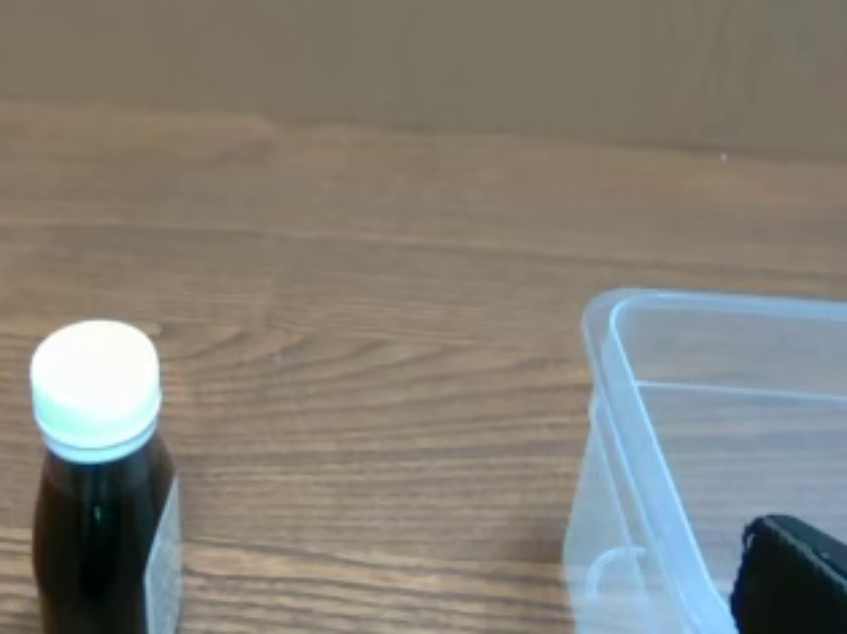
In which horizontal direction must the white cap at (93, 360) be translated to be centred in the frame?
right
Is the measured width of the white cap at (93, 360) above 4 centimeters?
no
